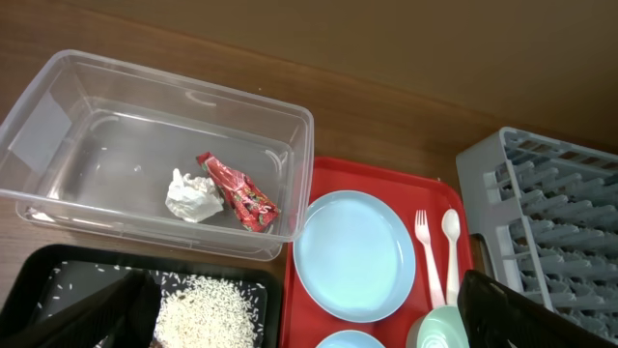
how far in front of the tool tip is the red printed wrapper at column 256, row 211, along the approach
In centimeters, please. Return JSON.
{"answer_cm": 29.8}
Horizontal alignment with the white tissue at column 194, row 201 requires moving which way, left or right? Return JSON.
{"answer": "left"}
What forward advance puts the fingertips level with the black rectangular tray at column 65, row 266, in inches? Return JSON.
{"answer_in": 8.0}
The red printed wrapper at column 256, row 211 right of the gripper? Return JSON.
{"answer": false}
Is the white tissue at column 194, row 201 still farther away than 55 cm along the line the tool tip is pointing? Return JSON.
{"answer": false}
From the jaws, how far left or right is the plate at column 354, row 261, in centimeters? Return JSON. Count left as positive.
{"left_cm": -6.5}
